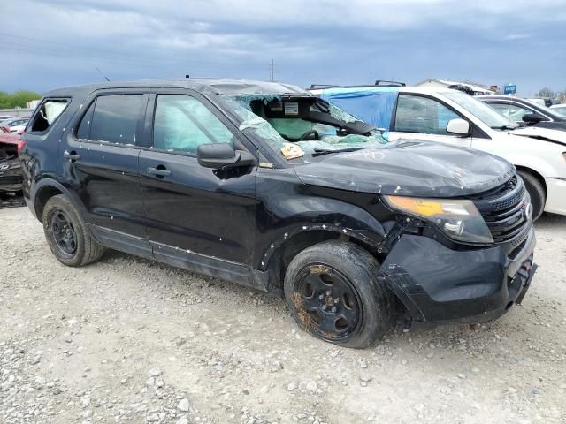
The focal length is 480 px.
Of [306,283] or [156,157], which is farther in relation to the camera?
[156,157]

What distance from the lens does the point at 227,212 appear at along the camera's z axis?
3.33m

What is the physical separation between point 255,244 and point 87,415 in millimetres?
1405

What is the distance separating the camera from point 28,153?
478cm

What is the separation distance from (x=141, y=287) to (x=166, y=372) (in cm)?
142

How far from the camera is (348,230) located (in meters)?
2.86

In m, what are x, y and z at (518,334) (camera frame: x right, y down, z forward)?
(1.58, 0.82, 3.23)

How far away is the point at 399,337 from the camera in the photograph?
3236mm

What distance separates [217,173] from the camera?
3.33 m

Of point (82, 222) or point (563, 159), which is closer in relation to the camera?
point (82, 222)

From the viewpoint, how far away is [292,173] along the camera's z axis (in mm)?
3059

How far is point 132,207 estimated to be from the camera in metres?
3.93

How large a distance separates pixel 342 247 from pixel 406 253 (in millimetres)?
415

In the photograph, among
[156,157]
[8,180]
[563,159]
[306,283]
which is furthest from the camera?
[8,180]

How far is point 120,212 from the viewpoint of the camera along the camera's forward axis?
4.04 metres

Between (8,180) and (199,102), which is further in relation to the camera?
(8,180)

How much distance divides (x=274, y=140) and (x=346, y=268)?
1.03m

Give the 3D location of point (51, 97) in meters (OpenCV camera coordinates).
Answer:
(-2.29, -1.13, 4.76)

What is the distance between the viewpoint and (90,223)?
4363 millimetres

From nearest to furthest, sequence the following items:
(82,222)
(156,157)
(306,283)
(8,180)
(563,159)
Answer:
(306,283)
(156,157)
(82,222)
(563,159)
(8,180)

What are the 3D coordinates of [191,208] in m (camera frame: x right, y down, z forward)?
(-0.67, -0.02, 3.51)

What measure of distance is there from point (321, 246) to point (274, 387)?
88 cm

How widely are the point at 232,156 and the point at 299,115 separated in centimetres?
144
